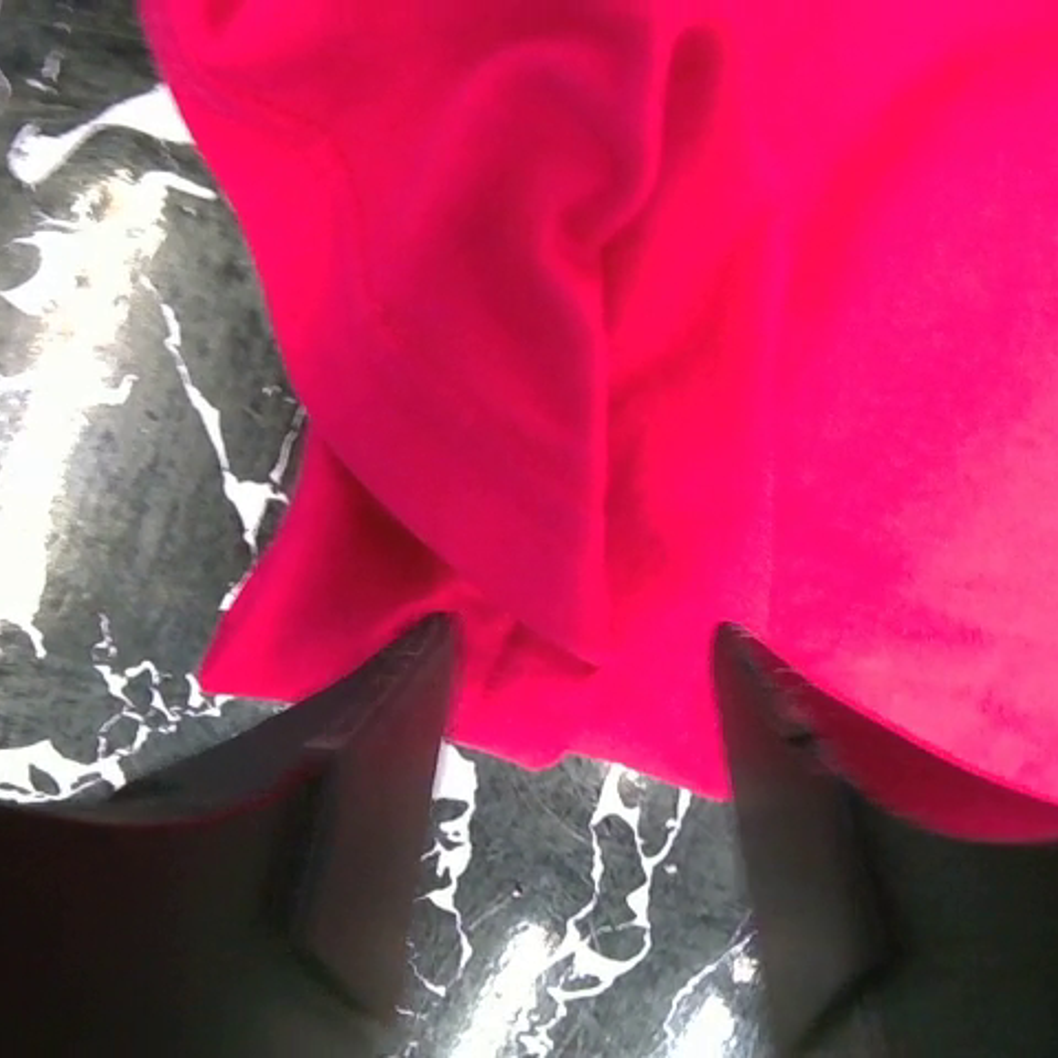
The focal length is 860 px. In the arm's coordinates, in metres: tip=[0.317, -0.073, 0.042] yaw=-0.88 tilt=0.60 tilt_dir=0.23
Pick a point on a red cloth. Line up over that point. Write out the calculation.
Red cloth: pixel (851, 329)
Where the gripper would land: (569, 627)
Gap right in the image ≈ 0.066 m
Gap up in the image ≈ 0.050 m
Image right, in the arm's axes = (cos(yaw), sin(yaw)) = (cos(-0.88), sin(-0.88)) = (0.637, -0.771)
Image up, in the arm's axes = (-sin(yaw), cos(yaw)) = (0.771, 0.637)
Move = gap right × image right + gap up × image up = 0.066 × (0.637, -0.771) + 0.050 × (0.771, 0.637) = (0.081, -0.019) m
New position = tip + move = (0.317, -0.073) + (0.081, -0.019) = (0.398, -0.092) m
Distance to move = √(0.081² + (-0.019)²) = 0.083 m
Lined up before moving (within 0.02 m)? 0.083 ≥ 0.02, so no
